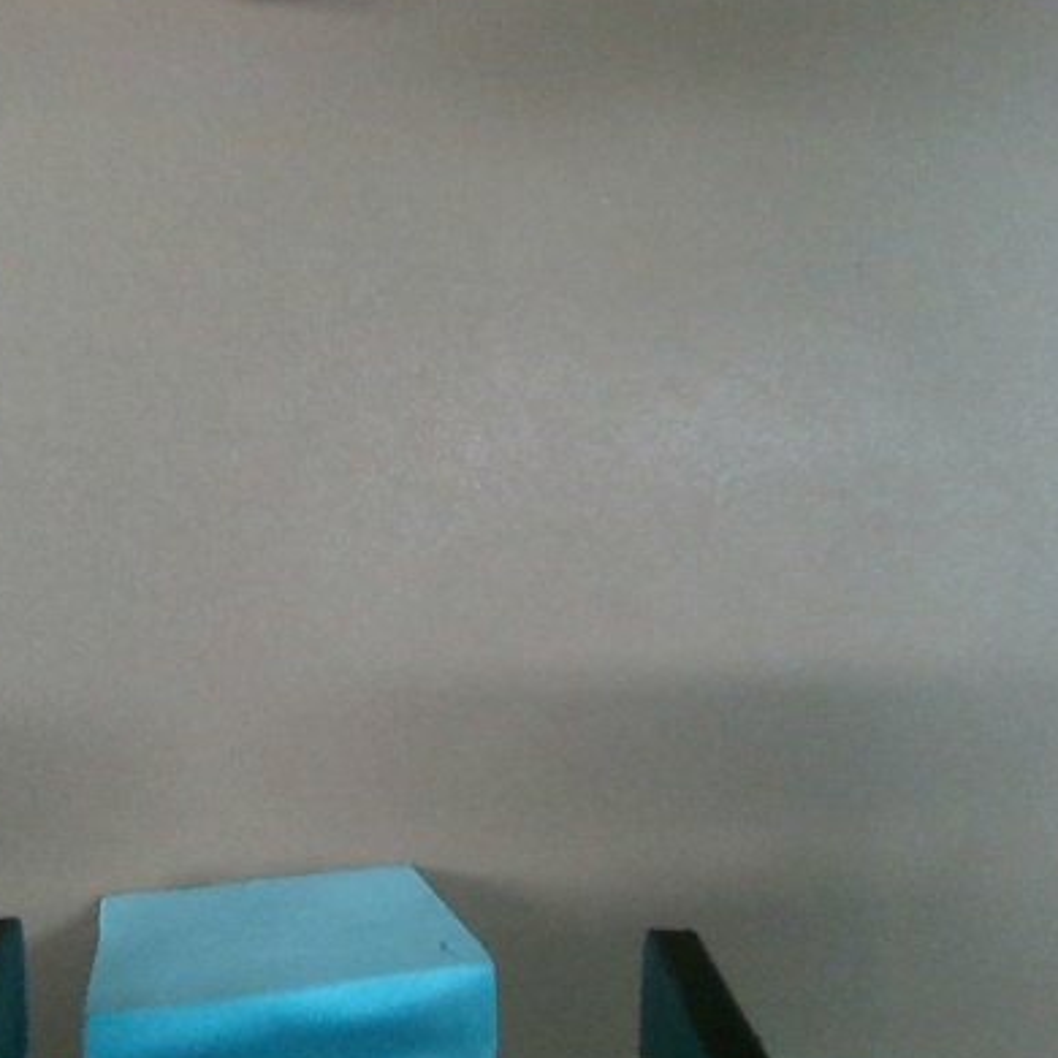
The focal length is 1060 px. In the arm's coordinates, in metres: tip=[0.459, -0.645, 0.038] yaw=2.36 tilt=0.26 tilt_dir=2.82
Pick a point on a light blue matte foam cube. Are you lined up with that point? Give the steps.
Light blue matte foam cube: at (288, 1032)
Going straight down, the gripper lands at: (335, 981)
Offset right in the image ≈ -0.008 m
Offset up in the image ≈ -0.003 m
Image right, in the arm's axes = (cos(yaw), sin(yaw)) = (cos(2.36), sin(2.36)) = (-0.710, 0.704)
Image up, in the arm's axes = (-sin(yaw), cos(yaw)) = (-0.704, -0.710)
Move = offset right × image right + offset up × image up = -0.008 × (-0.710, 0.704) + (-0.003) × (-0.704, -0.710) = (0.008, -0.004) m
New position = tip + move = (0.459, -0.645) + (0.008, -0.004) = (0.467, -0.649) m
Distance to move = √(0.008² + (-0.004)²) = 0.009 m
Lined up (within 0.02 m)? 0.009 < 0.02, so yes
